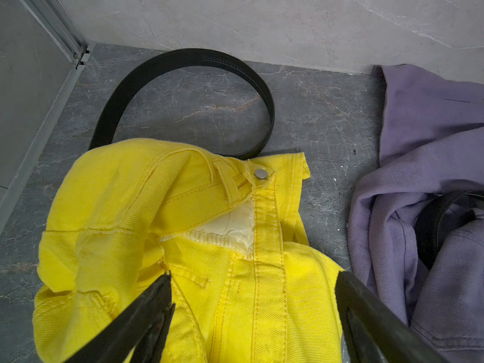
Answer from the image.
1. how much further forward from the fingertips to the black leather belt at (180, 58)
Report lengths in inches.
14.6 inches
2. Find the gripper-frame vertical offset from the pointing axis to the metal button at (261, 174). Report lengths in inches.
Down by 1.0 inches
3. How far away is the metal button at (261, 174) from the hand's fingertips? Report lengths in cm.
16.2 centimetres
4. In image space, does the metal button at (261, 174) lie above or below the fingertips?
Above
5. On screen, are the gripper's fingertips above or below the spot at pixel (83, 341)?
Above
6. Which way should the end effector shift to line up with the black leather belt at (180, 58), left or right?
Left
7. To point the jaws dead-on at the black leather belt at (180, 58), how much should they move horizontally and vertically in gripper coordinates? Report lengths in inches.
Left by 5.6 inches / up by 3.8 inches
